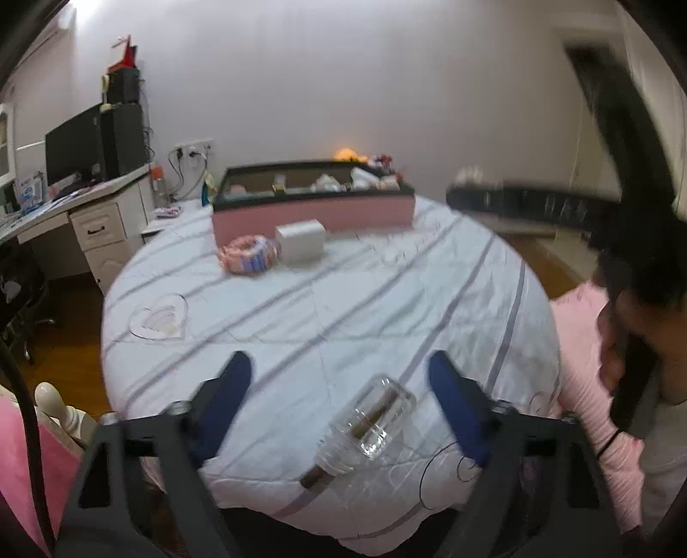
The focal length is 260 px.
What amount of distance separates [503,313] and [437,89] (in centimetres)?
174.3

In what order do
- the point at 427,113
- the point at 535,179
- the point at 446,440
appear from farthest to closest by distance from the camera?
the point at 535,179 → the point at 427,113 → the point at 446,440

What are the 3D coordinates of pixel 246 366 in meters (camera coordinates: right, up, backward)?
(-0.038, -0.035, -0.103)

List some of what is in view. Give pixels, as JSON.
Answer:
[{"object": "clear glass jar", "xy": [365, 423]}]

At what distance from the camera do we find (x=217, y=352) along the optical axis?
0.173 meters

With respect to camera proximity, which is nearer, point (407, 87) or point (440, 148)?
point (407, 87)

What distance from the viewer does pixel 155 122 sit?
3.283 ft

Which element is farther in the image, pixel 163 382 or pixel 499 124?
pixel 499 124

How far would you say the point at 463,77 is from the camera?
1249mm

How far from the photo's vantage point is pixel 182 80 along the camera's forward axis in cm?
92.0

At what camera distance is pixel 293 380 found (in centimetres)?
15.9

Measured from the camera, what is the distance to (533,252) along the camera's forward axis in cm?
201.1

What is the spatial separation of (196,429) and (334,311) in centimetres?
16.3

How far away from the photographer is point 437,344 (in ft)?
0.614

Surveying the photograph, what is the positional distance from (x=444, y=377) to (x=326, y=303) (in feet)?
0.470

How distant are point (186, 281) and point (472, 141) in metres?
2.021

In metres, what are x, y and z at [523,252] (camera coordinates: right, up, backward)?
(1.715, 0.276, -1.985)

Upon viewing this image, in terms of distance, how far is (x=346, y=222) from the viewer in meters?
0.351
